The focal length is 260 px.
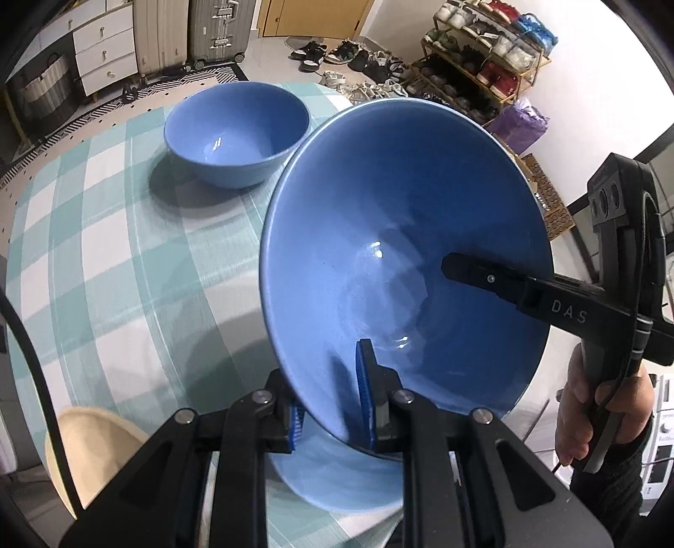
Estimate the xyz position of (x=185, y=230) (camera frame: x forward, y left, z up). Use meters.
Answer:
(0.255, 0.169, 0.055)

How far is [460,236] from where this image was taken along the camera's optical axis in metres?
0.157

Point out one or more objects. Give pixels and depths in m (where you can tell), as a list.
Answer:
- large blue bowl (405,253): 0.167 m
- table (105,261)
- smaller blue bowl (237,132): 0.289 m

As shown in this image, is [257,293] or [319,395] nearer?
[319,395]

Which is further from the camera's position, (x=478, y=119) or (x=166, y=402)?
(x=478, y=119)

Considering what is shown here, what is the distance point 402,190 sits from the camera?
147 millimetres

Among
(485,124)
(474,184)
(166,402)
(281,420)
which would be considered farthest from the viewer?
(485,124)

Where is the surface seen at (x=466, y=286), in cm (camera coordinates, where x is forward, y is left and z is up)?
(16.6, -9.4, -0.5)

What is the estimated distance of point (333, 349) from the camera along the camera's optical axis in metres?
0.121

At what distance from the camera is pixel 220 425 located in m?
0.066

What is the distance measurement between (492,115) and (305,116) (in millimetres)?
1417

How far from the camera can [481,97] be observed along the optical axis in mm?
1051

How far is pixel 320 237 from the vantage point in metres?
0.124

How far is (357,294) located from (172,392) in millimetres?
207

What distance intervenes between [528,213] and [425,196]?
0.068 metres

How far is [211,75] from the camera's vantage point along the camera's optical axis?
0.952m

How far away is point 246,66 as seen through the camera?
104.8 cm

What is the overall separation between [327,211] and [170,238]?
22.1 cm
